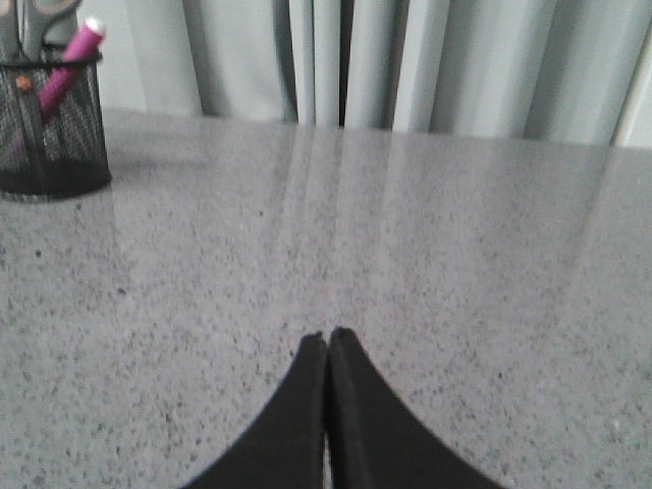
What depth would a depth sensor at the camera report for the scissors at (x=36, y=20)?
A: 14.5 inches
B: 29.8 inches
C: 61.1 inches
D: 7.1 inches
A

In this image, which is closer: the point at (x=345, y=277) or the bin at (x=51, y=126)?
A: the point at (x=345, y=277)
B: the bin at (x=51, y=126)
A

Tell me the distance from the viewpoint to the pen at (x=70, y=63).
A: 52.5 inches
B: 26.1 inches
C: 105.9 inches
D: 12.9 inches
D

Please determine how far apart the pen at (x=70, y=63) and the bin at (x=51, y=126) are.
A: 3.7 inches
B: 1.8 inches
B

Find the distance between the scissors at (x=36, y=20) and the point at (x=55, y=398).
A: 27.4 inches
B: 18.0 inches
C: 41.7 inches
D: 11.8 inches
D

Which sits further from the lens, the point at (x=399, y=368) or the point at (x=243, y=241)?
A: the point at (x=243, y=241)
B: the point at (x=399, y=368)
A

